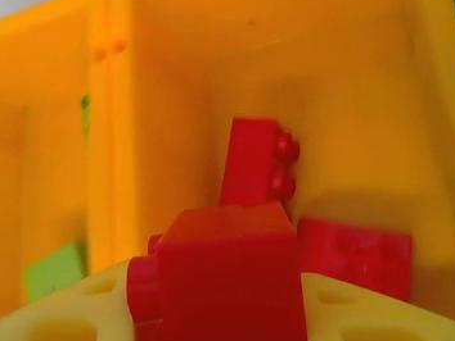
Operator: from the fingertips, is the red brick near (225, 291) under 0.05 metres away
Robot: Yes.
